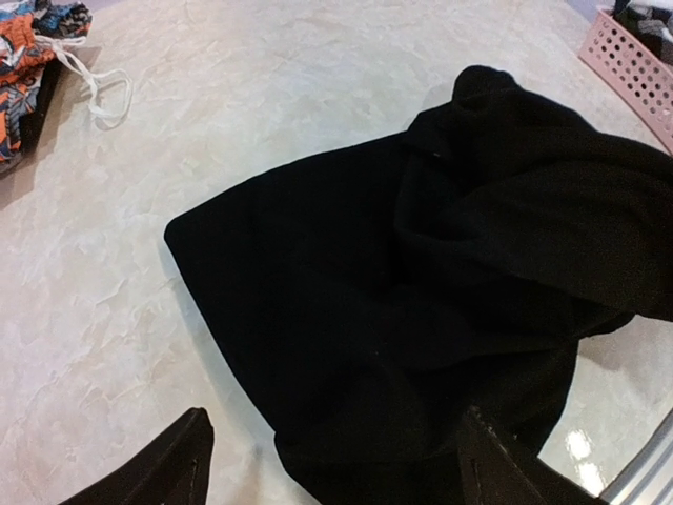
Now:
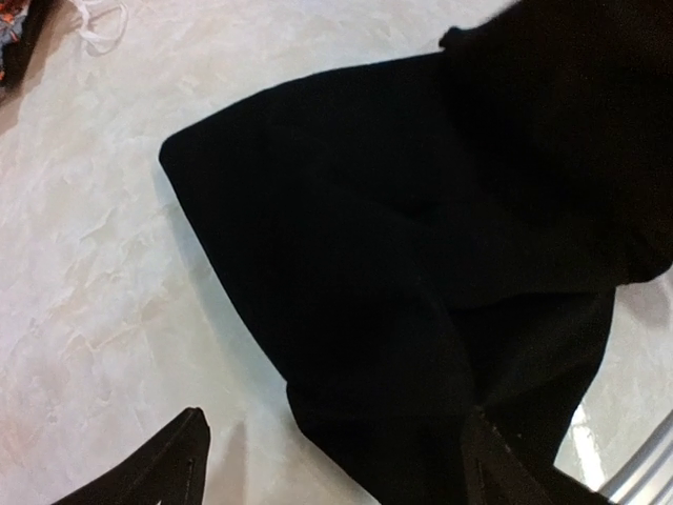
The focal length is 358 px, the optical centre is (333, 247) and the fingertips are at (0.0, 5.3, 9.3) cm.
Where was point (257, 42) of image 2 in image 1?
[249, 124]
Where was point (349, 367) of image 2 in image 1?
[323, 422]
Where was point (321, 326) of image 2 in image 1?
[300, 389]
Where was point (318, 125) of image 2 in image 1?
[301, 211]
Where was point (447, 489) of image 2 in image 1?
out of view
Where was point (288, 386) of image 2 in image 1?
[276, 435]
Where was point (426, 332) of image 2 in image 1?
[385, 396]
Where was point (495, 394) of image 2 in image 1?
[446, 446]
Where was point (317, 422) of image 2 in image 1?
[299, 465]
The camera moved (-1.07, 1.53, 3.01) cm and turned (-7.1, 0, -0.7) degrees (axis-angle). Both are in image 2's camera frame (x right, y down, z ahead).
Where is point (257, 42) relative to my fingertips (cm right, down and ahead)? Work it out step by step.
Same point in image 1: (249, 124)
Lens distortion: too large to triangulate
Depth ≈ 21.9 cm
Right of the camera ≈ -5.4 cm
Down from the camera ≈ -14.3 cm
From the fingertips = (right, down, depth) - fingertips = (-5.4, -14.3, 21.9) - (0.0, 5.3, 9.3) = (-5.4, -19.6, 12.6) cm
Between the fingers? no
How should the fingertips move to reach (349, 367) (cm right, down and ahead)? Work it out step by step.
Same point in image 1: (323, 422)
Lens distortion: significant, but it mostly cancels in the depth
With the camera's turn undone = (323, 422) rotated by (7.1, 0, 0.7) degrees = (322, 370)
Parallax in x = 322 - 349 = -27 px
Pixels from centre = 322 - 333 = -11 px
Depth = (focal length * move right - pixels from centre * move ahead) / parallax = (358 * (-1.07) - (-11) * 3.01) / (-27) = (-383.06 - (-33.11)) / (-27) = -349.95 / (-27) = 13.0 cm
Right of the camera = (x - centre x) * depth / focal length = (349 - 333) * 13.0 / 358 = 0.6 cm
Down from the camera = (y - centre y) * depth / focal length = (367 - 247) * 13.0 / 358 = 4.4 cm
From the fingertips = (right, down, depth) - fingertips = (0.6, 4.4, 13.0) - (0.0, 5.3, 9.3) = (0.6, -0.9, 3.7) cm
Between the fingers? no
